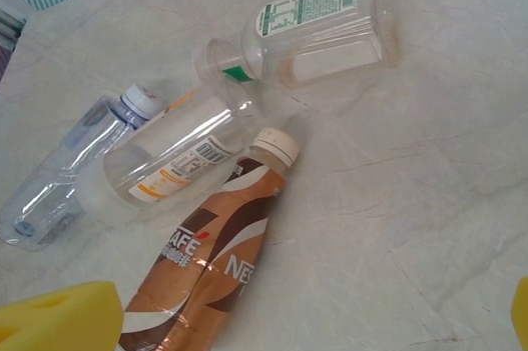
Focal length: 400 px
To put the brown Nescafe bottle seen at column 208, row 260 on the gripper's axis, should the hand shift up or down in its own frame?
You'd move down.
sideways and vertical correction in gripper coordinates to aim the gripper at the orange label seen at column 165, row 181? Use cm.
You'd move 11.1 centimeters to the left and 8.0 centimeters down.
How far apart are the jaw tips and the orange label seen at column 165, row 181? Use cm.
About 23.4 centimeters.
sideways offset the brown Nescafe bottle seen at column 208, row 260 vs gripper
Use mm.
63 millimeters to the left, approximately.
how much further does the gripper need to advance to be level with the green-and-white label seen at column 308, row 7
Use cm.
21.6 centimeters forward.
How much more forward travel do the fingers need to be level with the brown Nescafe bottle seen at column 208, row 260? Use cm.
Around 11.6 centimeters forward.
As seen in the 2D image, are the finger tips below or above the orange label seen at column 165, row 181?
In the 2D image, the finger tips are below the orange label seen at column 165, row 181.
